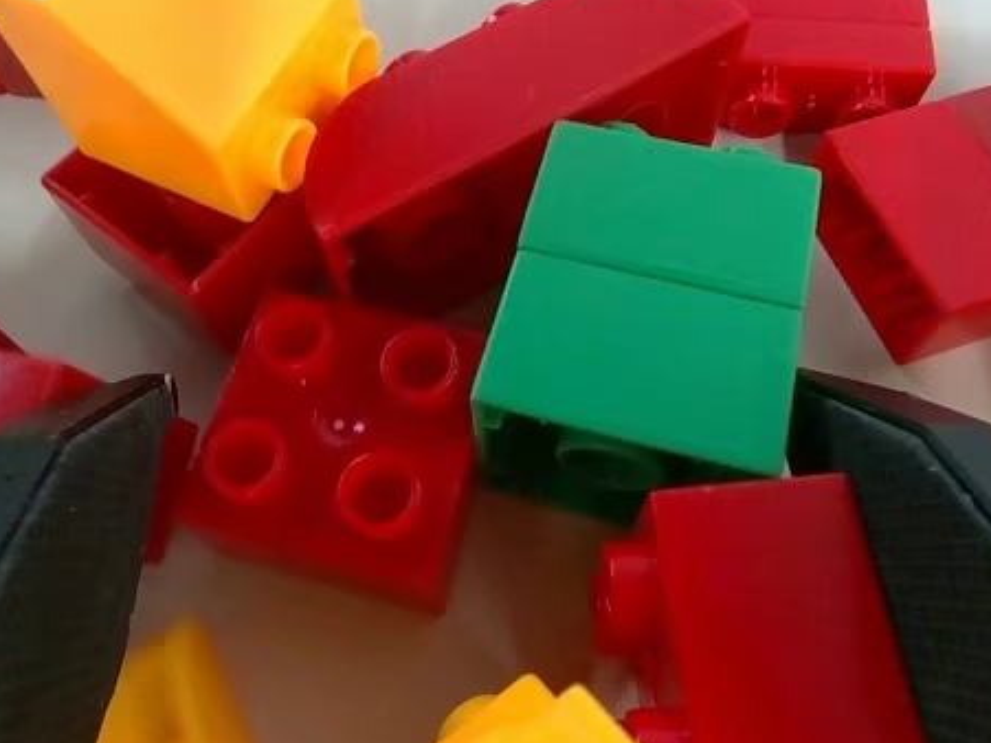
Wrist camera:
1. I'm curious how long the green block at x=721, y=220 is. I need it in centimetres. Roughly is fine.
3 centimetres
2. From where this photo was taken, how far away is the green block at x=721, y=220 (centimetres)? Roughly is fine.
10 centimetres
